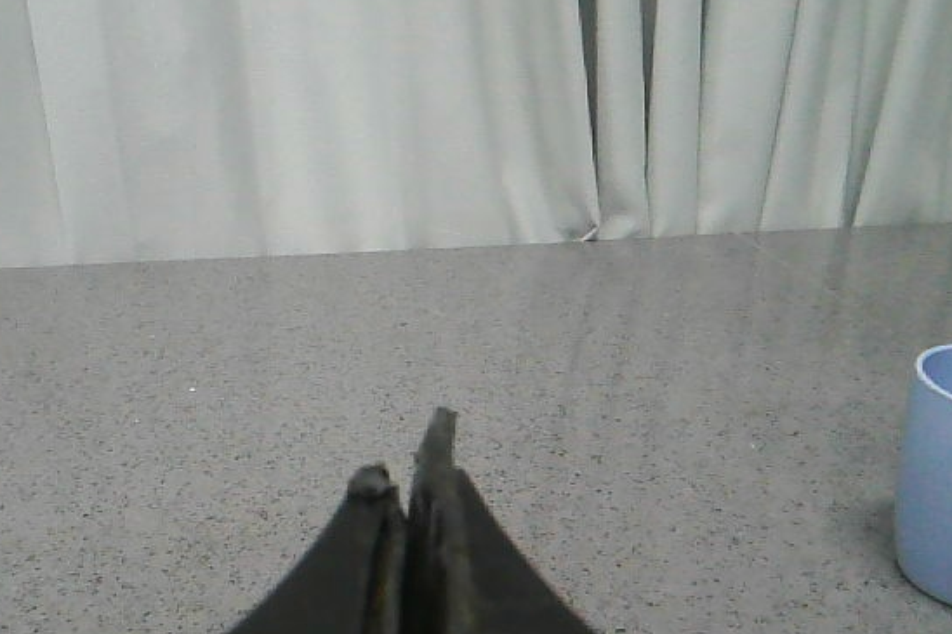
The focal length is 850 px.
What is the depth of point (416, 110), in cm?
80.7
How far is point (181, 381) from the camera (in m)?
0.605
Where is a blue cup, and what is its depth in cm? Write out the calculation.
Location: (937, 450)
Edges: (935, 348), (935, 596)
Apparent size = 596 - 348 = 248 px
True size: about 11.4 cm
Depth = focal length * true size / apparent size = 850 * 11.4 / 248 = 39.1 cm
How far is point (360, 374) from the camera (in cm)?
61.2
